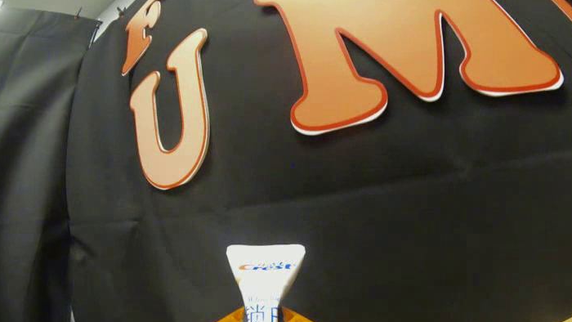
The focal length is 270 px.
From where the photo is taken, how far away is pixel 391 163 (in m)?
0.261

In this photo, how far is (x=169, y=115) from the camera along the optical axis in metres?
0.458

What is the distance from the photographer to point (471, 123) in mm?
216

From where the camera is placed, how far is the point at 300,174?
31.4cm

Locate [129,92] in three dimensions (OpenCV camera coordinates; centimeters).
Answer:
(-40.4, -22.2, 58.7)

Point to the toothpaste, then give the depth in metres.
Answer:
(263, 302), 0.125 metres

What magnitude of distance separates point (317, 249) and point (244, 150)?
0.177 m

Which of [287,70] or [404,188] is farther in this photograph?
[287,70]

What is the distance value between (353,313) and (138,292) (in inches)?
20.07

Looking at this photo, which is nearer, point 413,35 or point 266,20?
point 413,35

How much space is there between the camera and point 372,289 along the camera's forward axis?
0.260 meters

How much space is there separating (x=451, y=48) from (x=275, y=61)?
0.740ft

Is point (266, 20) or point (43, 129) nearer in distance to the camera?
point (266, 20)

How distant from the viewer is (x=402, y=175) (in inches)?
10.01

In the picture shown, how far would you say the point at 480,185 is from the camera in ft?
0.691

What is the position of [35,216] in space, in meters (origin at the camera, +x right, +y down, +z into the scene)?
(-0.651, 0.133, 0.434)

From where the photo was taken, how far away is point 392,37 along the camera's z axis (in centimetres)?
25.3

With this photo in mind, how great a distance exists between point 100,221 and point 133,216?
113 millimetres
